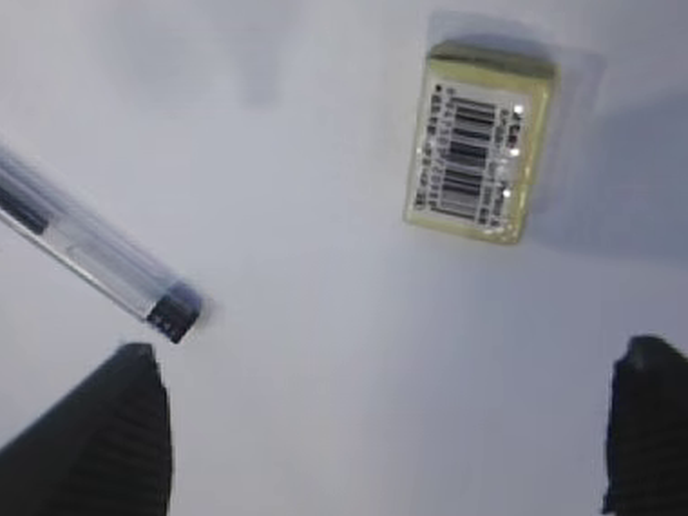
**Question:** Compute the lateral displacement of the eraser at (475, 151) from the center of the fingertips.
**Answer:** right by 0.017m

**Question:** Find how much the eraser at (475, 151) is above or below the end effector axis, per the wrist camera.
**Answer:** up by 0.014m

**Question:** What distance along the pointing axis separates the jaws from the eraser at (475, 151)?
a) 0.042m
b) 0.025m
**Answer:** a)

